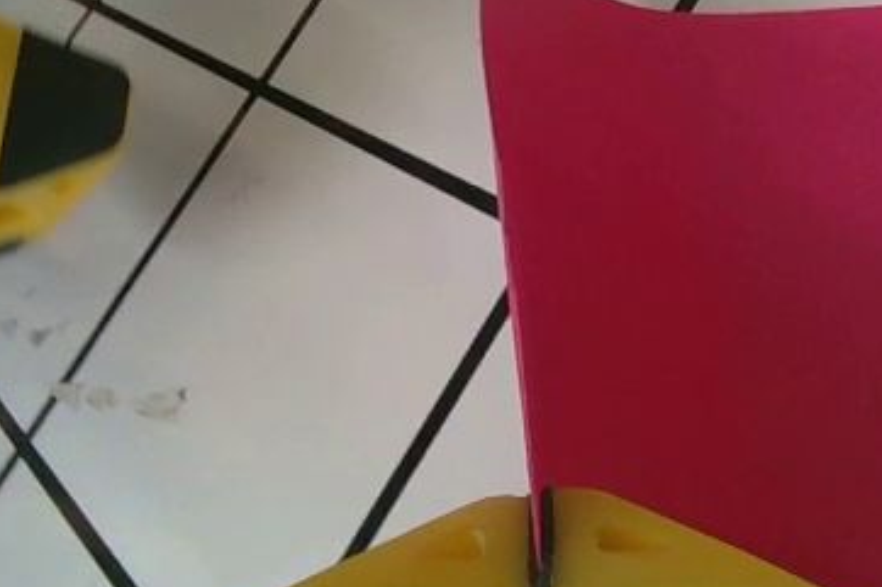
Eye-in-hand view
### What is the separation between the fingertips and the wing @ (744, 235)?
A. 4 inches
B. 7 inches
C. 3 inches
C.

